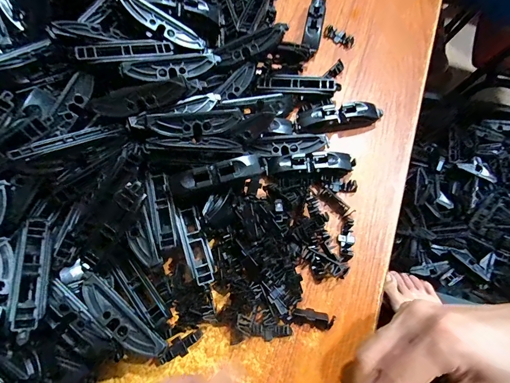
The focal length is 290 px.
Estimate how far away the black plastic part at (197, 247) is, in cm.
23.2
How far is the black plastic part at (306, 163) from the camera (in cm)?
25.5
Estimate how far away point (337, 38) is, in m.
0.30
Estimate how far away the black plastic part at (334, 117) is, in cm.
27.0
